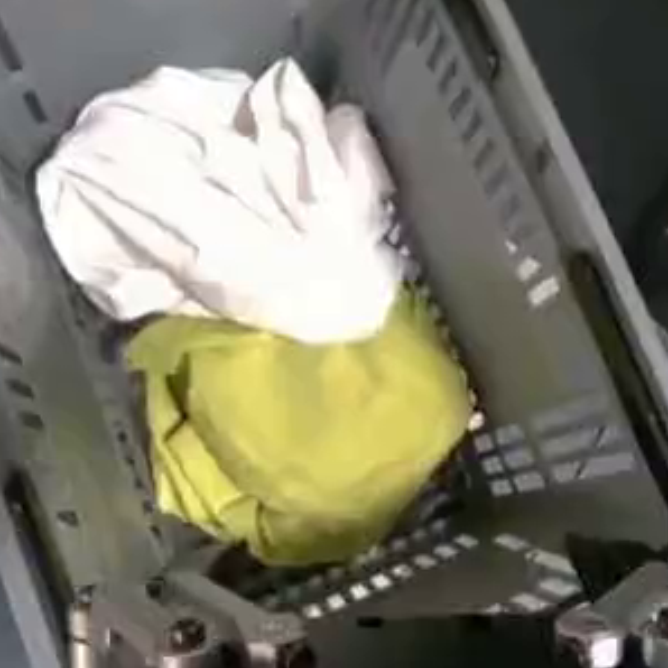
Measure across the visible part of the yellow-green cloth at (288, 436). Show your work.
Real span ≈ 20.0 cm
Endpoints: (151, 453), (469, 414)
Apparent span = √((469 - 151)² + (453 - 414)²) = 320 px
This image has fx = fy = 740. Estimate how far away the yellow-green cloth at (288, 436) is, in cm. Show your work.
Distance from the camera = focal length · real span / apparent span = 740 · 20.0 / 320 = 46.2 cm
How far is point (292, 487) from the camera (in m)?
0.439
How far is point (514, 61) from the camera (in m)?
0.344
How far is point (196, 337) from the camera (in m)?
0.445
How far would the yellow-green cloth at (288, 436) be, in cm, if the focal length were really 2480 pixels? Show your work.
Distance from the camera = focal length · real span / apparent span = 2480 · 20.0 / 320 = 155.0 cm
